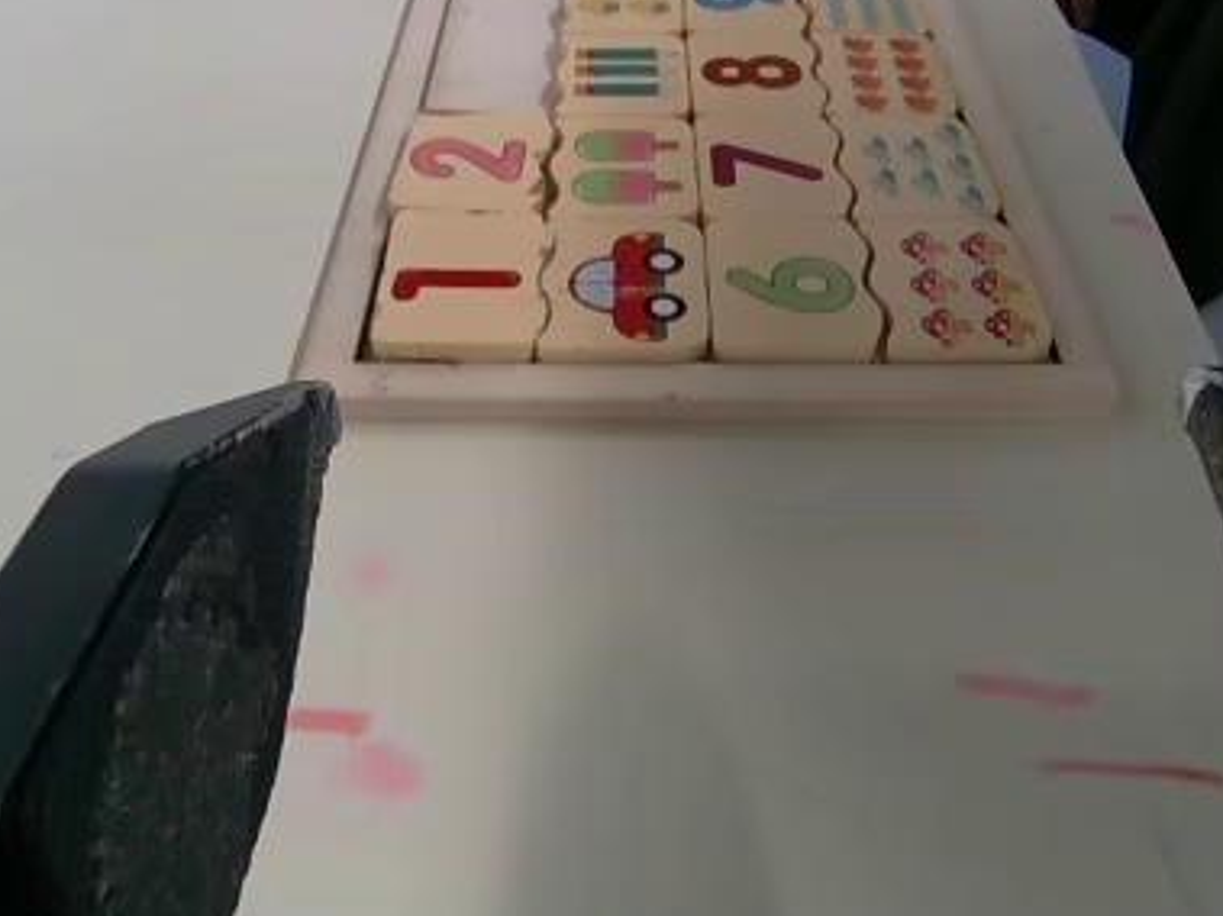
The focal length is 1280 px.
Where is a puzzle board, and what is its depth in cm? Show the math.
Pixel: (692, 172)
Endpoints: (359, 162), (1021, 162)
Span in the image = 1021 - 359 = 662 px
Actual span ≈ 13.5 cm
Distance = focal length · actual span / span in the image = 1280 · 13.5 / 662 = 26.1 cm
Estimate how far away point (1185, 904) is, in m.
0.14
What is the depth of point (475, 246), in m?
0.23
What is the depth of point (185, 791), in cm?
7.1
